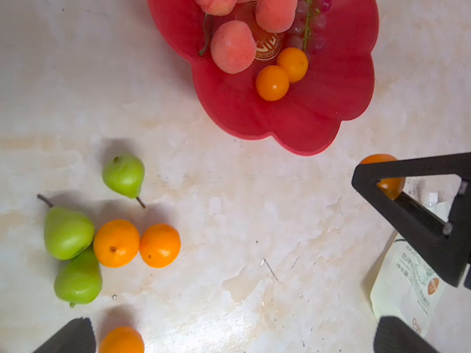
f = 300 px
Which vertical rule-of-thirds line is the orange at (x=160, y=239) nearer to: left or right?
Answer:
left
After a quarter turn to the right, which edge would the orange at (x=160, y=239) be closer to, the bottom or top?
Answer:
top
